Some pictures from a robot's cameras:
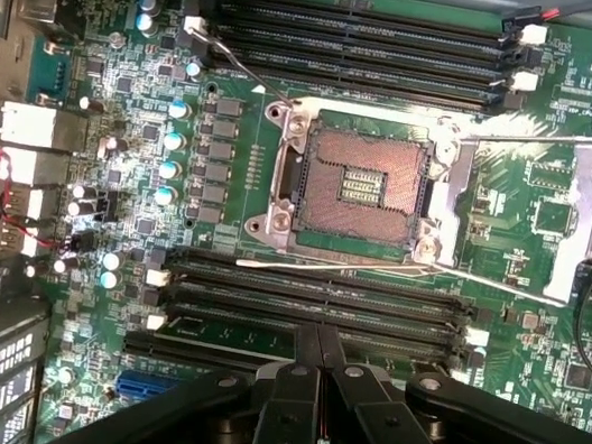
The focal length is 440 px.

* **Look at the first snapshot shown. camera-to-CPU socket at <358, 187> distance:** 21.1 centimeters.
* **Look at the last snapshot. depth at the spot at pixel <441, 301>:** 21.4 centimeters.
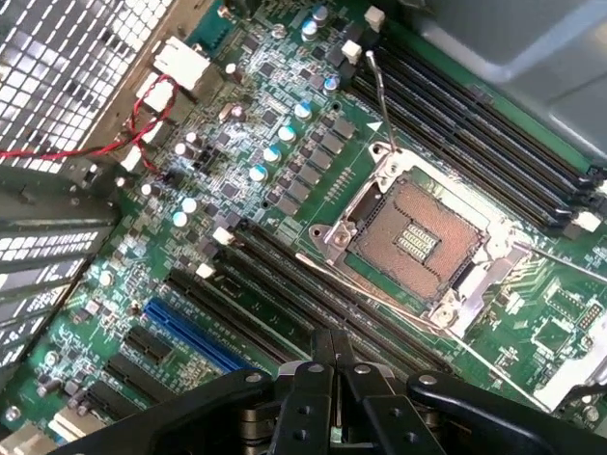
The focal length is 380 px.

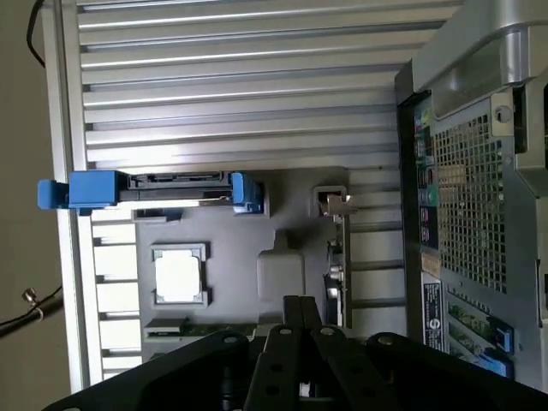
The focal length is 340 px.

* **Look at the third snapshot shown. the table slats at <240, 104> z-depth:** 34.4 centimeters.
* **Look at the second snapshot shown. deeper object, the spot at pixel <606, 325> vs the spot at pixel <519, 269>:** The spot at pixel <519, 269>.
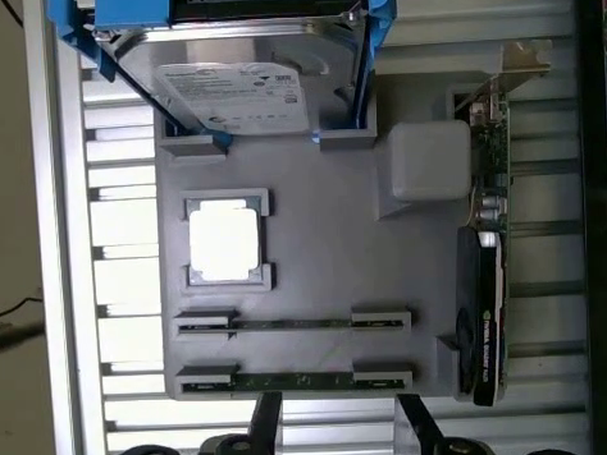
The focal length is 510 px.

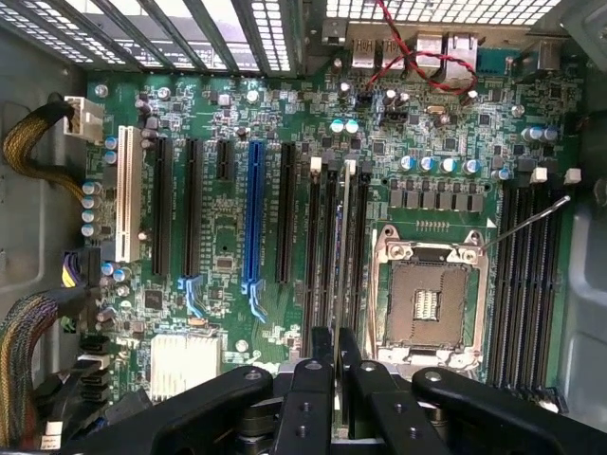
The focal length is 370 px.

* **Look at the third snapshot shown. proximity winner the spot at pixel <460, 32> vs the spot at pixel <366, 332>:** The spot at pixel <460, 32>.
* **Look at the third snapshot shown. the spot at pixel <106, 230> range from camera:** 35.2 centimeters.
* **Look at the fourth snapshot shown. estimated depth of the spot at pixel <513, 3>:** 33.1 centimeters.
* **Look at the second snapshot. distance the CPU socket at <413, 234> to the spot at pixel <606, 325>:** 9.2 centimeters.
